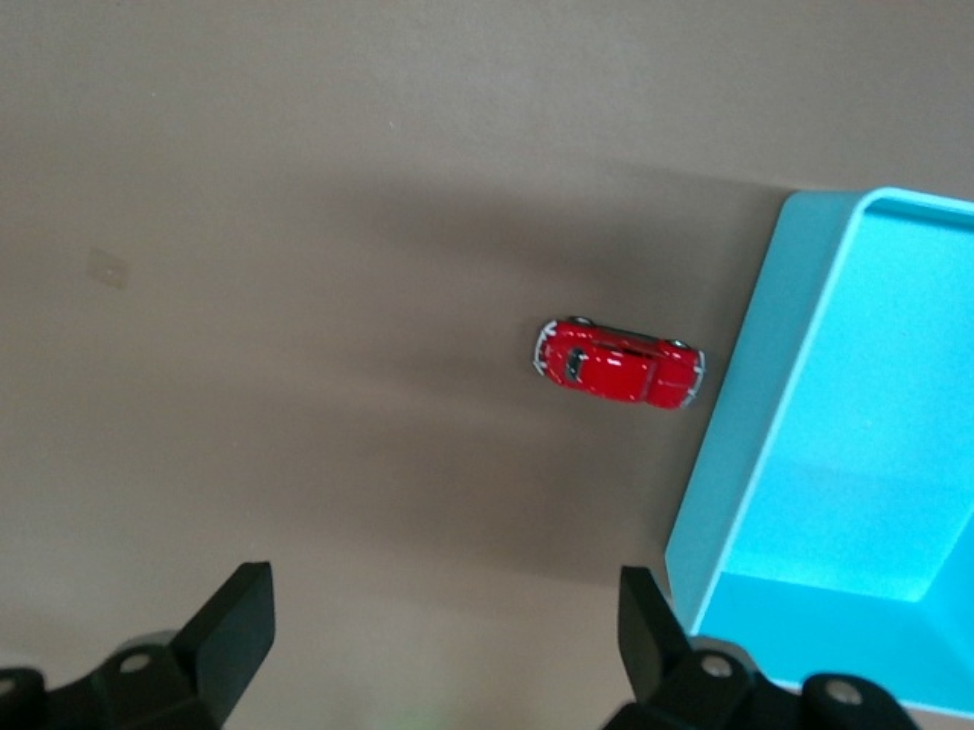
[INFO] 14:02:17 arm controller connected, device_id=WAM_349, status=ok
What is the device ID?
The device ID is WAM_349.
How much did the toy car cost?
Can't tell from the photo.
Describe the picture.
A small red toy car sits on a greyish-brown surface beside an open light blue bin, with black gripper fingers at the bottom edge.
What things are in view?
A toy car, an open bin and two black gripper fingers on a plain surface.
What is the current distance between the fingertips and the red beetle toy located at (617, 365)? Report lengths in m. Leave out the unit.
0.247
